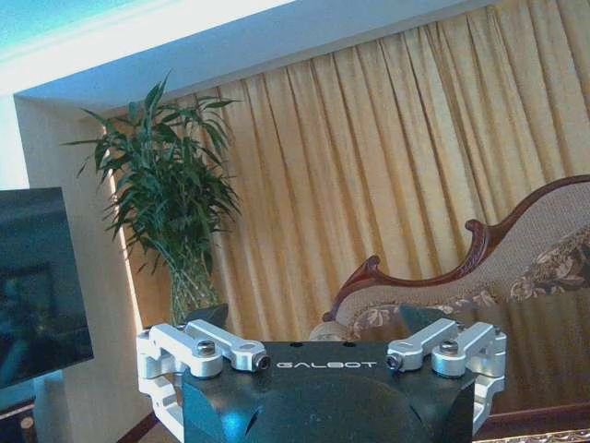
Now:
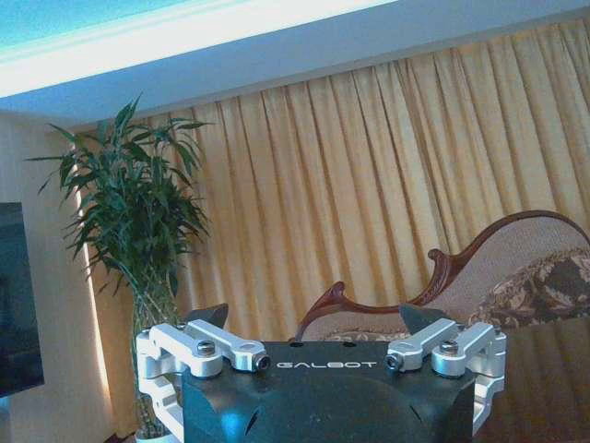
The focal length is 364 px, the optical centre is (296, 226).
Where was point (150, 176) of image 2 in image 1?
[181, 157]
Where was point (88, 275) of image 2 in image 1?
[127, 255]
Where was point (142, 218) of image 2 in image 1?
[175, 198]
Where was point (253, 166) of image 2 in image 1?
[280, 143]
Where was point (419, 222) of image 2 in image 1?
[454, 194]
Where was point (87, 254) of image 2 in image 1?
[123, 236]
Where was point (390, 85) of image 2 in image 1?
[420, 51]
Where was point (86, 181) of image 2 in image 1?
[120, 163]
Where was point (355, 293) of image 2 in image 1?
[389, 267]
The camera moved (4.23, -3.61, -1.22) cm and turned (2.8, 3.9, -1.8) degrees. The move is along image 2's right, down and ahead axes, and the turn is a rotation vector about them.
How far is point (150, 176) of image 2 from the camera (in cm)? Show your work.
Same point in image 1: (181, 157)
Lens distortion: small
Without the rotation = (181, 157) rotated by (-2.8, -3.9, 1.8) degrees = (156, 170)
Parallax in x = 156 - 150 = 6 px, too small to triangulate
Depth ≈ 209.5 cm
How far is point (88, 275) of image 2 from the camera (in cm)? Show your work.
Same point in image 1: (127, 255)
Lens distortion: small
Without the rotation = (127, 255) rotated by (-2.8, -3.9, 1.8) degrees = (94, 268)
Parallax in y = 268 - 275 = -7 px, too small to triangulate
Depth ≈ 266.1 cm
